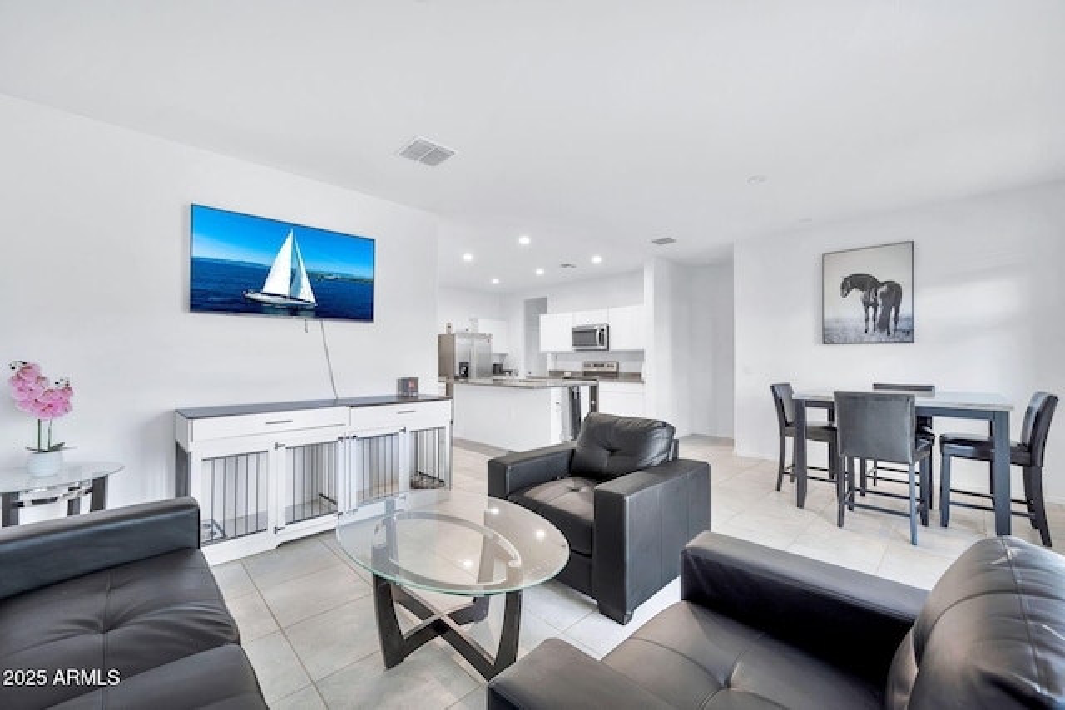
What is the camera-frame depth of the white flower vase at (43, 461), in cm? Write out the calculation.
Edge pixels: (27, 464), (63, 464)
True size parallel to the image plane ≈ 17.7 cm
Apparent size = 63 - 27 = 36 px
Focal length ≈ 440 px
Depth = focal length · true size / apparent size = 440 · 17.7 / 36 = 216.3 cm
